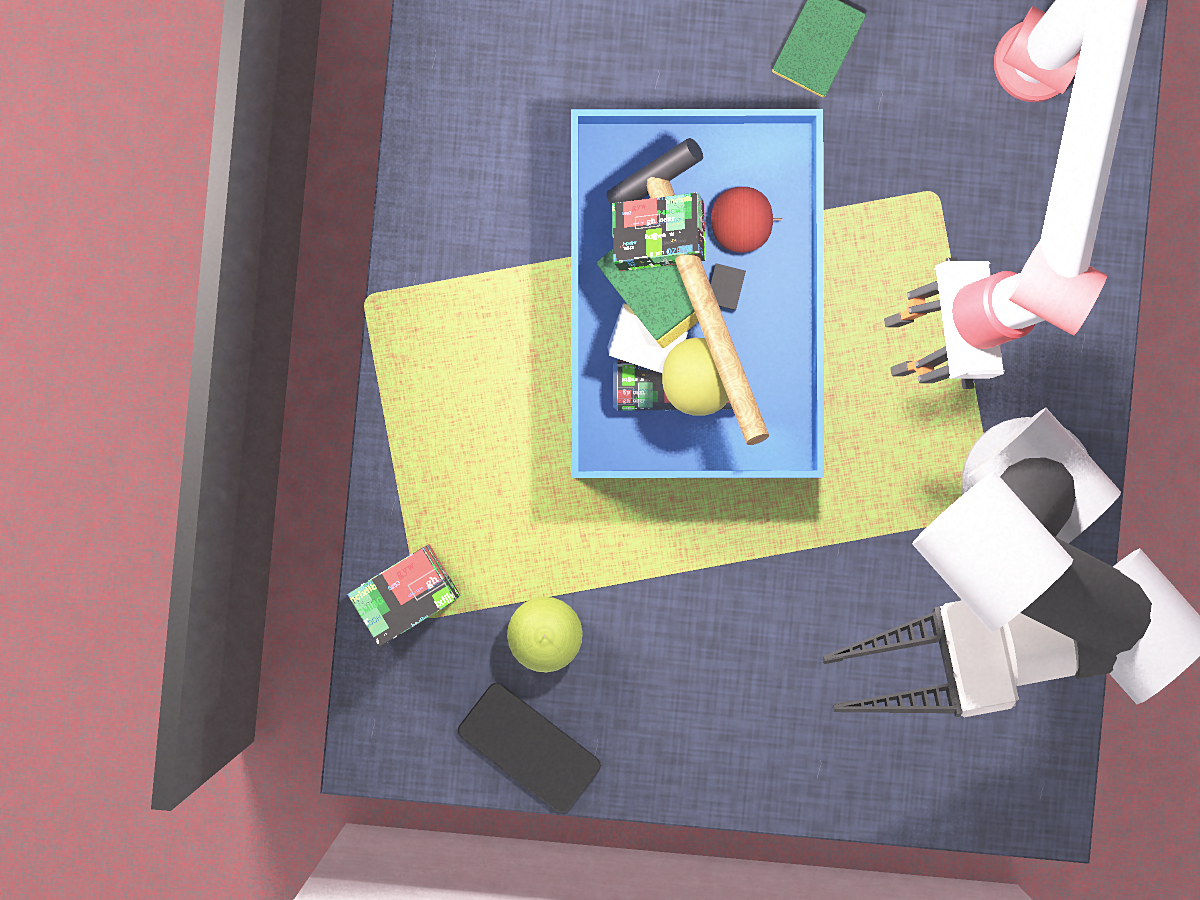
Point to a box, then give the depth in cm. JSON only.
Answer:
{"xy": [658, 231], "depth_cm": 479.3}

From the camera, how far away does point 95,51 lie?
5.783 meters

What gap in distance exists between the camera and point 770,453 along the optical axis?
492.0cm

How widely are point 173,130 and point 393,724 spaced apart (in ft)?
3.750

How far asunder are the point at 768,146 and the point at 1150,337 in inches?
39.99

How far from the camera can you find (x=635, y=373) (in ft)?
15.978

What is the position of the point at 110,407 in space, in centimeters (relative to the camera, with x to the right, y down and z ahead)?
(-60.8, -5.3, 578.3)

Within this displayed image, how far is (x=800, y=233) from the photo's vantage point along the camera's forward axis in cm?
492.1

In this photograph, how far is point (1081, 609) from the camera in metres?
4.543

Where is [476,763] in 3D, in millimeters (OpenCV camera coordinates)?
(-131, 331, 4924)

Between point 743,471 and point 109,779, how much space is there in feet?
4.254

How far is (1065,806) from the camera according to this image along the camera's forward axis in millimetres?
4924

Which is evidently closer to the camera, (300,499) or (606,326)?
(606,326)

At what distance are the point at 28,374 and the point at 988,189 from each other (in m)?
1.423

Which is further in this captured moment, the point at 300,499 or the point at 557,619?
the point at 300,499

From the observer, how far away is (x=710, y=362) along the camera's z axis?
15.632 feet

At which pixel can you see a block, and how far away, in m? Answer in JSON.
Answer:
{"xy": [727, 285], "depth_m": 4.892}

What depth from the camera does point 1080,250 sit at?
14.228 feet

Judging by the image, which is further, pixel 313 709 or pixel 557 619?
pixel 313 709
